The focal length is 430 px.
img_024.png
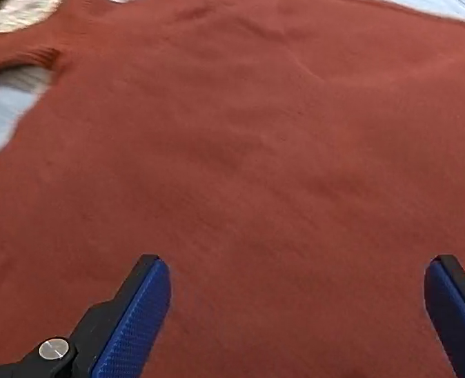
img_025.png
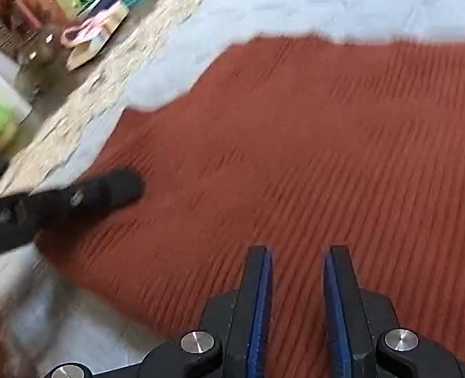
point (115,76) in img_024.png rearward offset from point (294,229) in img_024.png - 0.085m
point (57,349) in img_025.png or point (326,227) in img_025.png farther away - point (57,349) in img_025.png
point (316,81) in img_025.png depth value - 0.224m
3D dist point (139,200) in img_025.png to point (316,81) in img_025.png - 0.115m
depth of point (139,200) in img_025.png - 0.222m
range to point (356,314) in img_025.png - 0.088m
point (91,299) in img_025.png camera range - 0.226m
